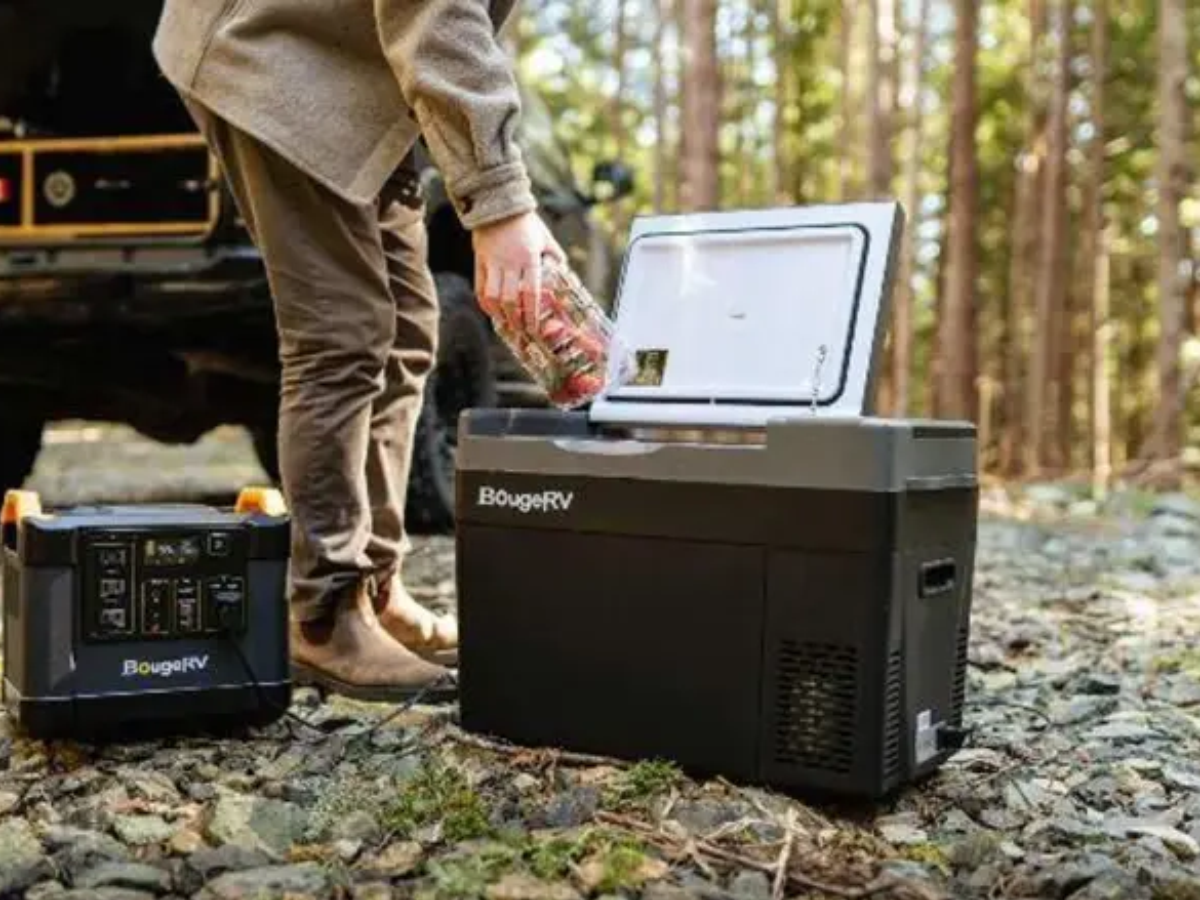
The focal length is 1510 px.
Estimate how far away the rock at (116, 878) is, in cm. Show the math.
Edge pixels: (77, 875), (170, 881)
Actual size ≈ 11.9 cm
Apparent size = √((170 − 77)² + (881 − 875)²) = 93 px
Depth = focal length × actual size / apparent size = 1510 × 11.9 / 93 = 193.2 cm
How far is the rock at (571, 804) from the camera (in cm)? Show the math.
Edge pixels: (543, 814), (598, 799)
Actual size ≈ 8.4 cm
Apparent size = √((598 − 543)² + (814 − 799)²) = 57 px
Depth = focal length × actual size / apparent size = 1510 × 8.4 / 57 = 222.5 cm
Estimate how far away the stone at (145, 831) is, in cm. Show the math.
Edge pixels: (113, 829), (173, 831)
Actual size ≈ 8.4 cm
Apparent size = √((173 − 113)² + (831 − 829)²) = 60 px
Depth = focal length × actual size / apparent size = 1510 × 8.4 / 60 = 211.4 cm
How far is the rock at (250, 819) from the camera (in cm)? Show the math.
Edge pixels: (210, 812), (302, 835)
Actual size ≈ 13.5 cm
Apparent size = √((302 − 210)² + (835 − 812)²) = 95 px
Depth = focal length × actual size / apparent size = 1510 × 13.5 / 95 = 214.6 cm
